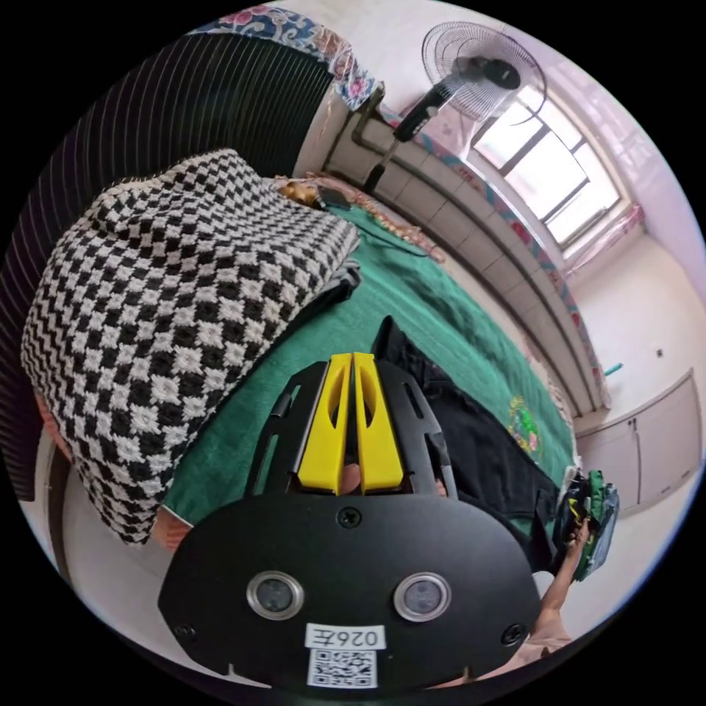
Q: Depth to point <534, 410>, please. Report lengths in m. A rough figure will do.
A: 0.62 metres.
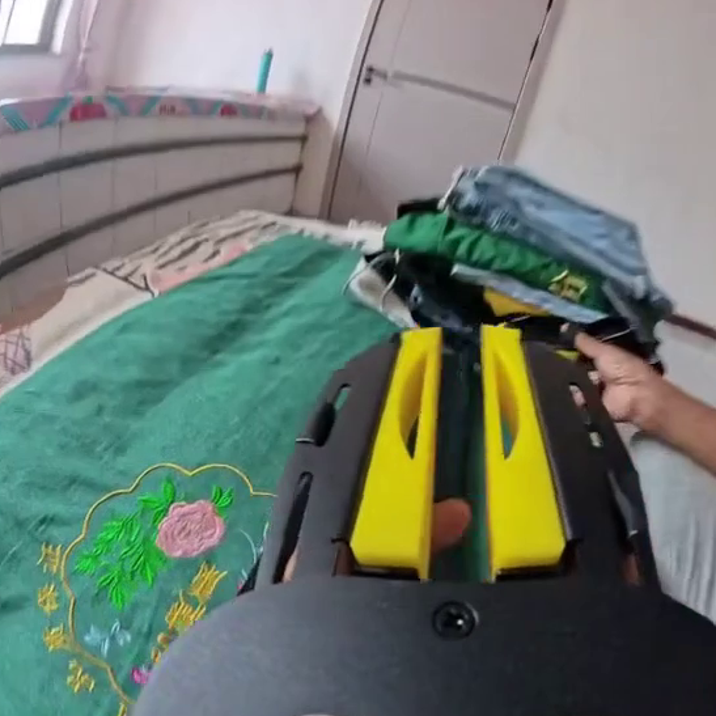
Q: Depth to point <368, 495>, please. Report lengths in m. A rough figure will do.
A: 0.08 metres.
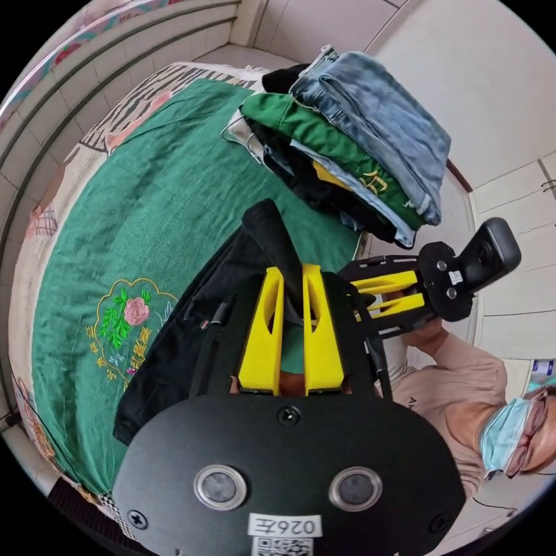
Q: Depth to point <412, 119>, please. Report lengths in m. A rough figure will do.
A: 0.27 metres.
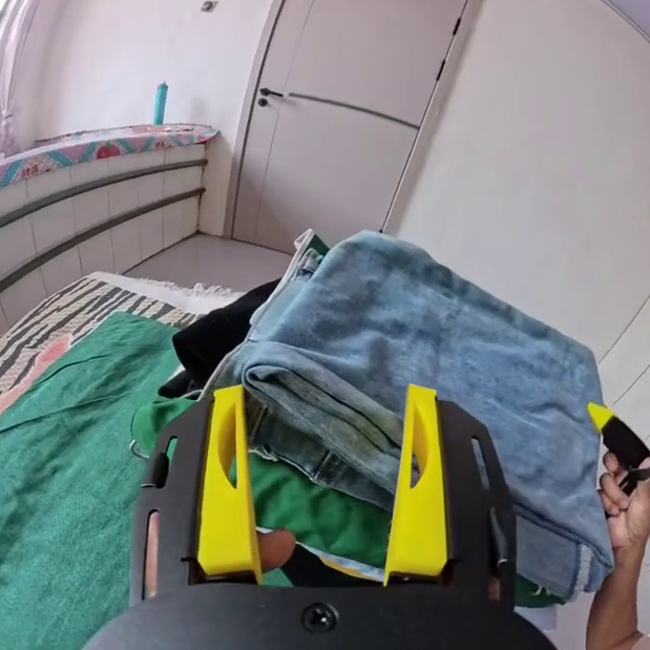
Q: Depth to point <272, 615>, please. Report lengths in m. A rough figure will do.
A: 0.04 metres.
